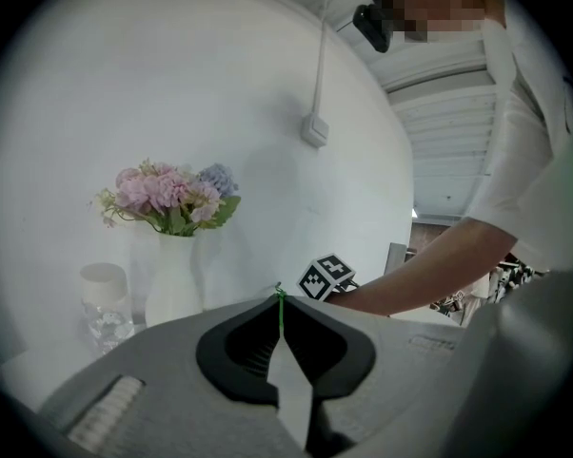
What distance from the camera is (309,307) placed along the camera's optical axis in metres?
0.089

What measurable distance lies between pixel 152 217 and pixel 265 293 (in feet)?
1.140

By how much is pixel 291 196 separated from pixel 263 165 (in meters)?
0.121

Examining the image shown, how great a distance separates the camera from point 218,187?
0.595 ft

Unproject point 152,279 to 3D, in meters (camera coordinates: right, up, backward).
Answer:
(-0.245, -0.095, -0.198)

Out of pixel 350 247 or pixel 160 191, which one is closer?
pixel 160 191

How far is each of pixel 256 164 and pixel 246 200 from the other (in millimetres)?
97

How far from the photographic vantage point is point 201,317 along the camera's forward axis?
0.227 ft

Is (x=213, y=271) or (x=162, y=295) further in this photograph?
(x=213, y=271)

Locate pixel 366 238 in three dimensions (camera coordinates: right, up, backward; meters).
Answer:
(0.447, -0.057, -0.743)

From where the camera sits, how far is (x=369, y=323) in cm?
6.6

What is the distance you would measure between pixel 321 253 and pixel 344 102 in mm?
733

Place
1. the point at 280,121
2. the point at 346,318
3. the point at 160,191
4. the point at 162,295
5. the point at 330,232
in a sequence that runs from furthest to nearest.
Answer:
the point at 330,232 → the point at 280,121 → the point at 162,295 → the point at 160,191 → the point at 346,318

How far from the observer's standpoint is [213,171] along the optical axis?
17.7 centimetres

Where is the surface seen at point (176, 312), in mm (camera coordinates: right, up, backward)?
(-199, -154, -202)

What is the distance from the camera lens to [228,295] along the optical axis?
339 mm

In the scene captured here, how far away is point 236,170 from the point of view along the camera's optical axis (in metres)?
0.321

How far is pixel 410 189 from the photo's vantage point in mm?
1441

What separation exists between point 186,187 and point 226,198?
0.213 feet

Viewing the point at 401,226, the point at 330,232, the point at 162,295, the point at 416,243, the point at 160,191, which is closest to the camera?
the point at 160,191

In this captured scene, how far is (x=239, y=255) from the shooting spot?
0.349 metres

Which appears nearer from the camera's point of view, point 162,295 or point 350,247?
point 162,295

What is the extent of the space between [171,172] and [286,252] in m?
0.352
